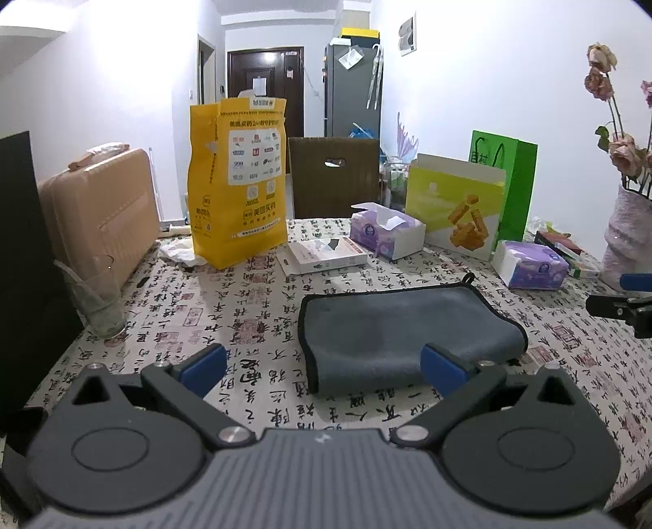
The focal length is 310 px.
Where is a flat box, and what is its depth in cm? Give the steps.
Position in the image: (322, 254)
Edge pixels: (278, 259), (365, 250)
Span in pixels = √((365 − 278)² + (259 − 250)²) = 87 px
Actual span ≈ 16.8 cm
Distance = focal length × actual span ÷ span in pixels = 310 × 16.8 ÷ 87 = 59.9 cm
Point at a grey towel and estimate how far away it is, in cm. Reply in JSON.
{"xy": [403, 330], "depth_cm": 39.0}
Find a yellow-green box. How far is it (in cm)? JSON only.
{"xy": [456, 208], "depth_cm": 58.7}
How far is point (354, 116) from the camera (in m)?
2.854
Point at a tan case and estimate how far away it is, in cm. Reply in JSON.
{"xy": [102, 216], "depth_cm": 39.9}
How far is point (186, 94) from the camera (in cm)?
248.9
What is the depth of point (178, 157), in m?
2.494
